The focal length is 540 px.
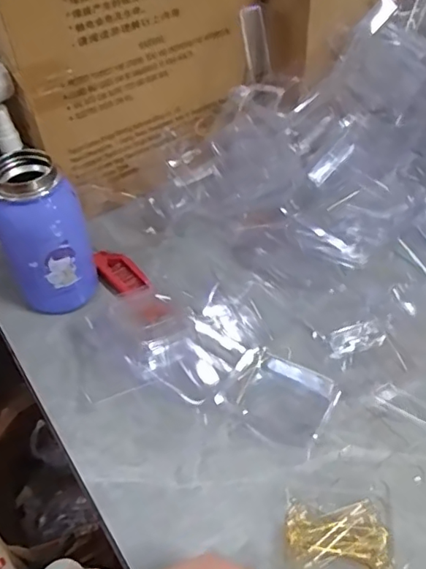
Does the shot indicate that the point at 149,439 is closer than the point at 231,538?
No

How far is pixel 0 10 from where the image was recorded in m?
0.48

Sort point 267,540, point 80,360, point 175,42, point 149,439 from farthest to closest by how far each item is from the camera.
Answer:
point 175,42
point 80,360
point 149,439
point 267,540

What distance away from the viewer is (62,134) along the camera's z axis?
562mm

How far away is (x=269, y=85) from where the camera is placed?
0.61 m

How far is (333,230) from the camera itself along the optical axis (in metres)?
0.54

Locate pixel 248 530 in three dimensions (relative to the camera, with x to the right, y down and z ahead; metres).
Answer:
(0.025, 0.175, 0.378)

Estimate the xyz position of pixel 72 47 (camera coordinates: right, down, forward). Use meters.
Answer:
(-0.130, -0.220, 0.517)

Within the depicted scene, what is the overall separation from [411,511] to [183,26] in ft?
1.66

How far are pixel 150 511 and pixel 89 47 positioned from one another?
42.1 cm

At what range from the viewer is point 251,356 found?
47.2 centimetres

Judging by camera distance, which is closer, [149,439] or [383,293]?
[149,439]

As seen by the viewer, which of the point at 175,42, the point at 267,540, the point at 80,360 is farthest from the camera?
the point at 175,42

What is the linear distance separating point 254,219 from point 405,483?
300mm

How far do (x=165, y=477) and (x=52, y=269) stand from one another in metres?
0.21

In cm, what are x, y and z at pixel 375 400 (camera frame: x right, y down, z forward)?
(13.6, 9.7, 44.9)

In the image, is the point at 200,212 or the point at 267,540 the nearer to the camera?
the point at 267,540

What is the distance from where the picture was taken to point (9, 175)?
47.4cm

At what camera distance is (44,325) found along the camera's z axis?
52.5 cm

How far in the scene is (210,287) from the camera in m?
0.55

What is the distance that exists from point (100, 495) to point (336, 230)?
32.4cm

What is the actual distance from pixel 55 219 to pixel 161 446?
8.15 inches

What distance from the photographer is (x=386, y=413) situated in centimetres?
44.1
